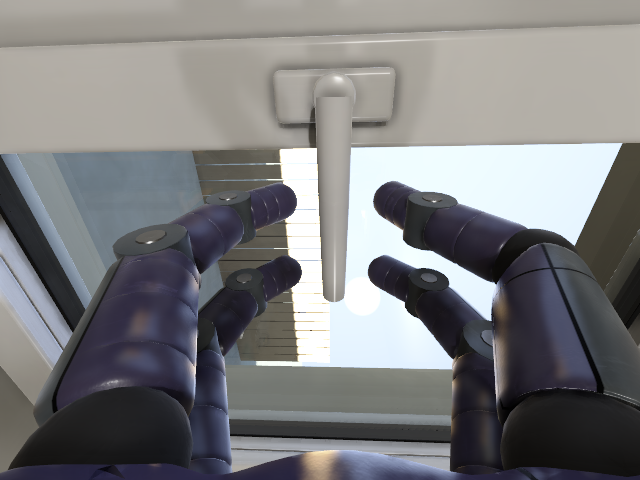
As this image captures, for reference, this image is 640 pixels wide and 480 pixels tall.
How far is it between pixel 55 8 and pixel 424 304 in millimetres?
279

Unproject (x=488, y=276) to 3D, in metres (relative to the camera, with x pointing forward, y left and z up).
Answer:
(0.090, -0.055, -0.012)

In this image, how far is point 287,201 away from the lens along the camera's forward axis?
0.439 ft

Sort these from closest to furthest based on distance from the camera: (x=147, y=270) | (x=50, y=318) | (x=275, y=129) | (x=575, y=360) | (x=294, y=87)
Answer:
(x=575, y=360)
(x=147, y=270)
(x=294, y=87)
(x=275, y=129)
(x=50, y=318)

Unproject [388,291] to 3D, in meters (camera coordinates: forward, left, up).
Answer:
(0.150, -0.037, -0.028)

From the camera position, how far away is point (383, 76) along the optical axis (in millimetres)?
153

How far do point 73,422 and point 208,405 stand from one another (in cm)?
5.5

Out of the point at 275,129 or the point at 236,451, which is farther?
the point at 236,451

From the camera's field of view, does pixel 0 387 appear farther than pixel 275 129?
Yes

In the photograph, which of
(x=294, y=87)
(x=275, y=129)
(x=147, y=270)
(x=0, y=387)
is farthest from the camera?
(x=0, y=387)

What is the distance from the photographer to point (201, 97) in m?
0.171

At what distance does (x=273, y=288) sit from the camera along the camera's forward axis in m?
0.147

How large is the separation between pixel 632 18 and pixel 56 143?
370 mm

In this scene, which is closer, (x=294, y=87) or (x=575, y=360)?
(x=575, y=360)

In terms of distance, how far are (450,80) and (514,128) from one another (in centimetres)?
5.2

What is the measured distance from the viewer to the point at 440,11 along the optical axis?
0.164m

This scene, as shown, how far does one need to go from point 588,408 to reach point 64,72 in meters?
0.264

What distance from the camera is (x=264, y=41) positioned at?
156 mm

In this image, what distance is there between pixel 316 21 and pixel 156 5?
98 millimetres

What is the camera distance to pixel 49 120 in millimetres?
181

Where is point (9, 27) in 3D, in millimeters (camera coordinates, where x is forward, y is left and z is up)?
(176, 199, 137)

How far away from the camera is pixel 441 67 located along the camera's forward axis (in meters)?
0.158

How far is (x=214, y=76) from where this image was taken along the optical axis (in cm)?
16.5
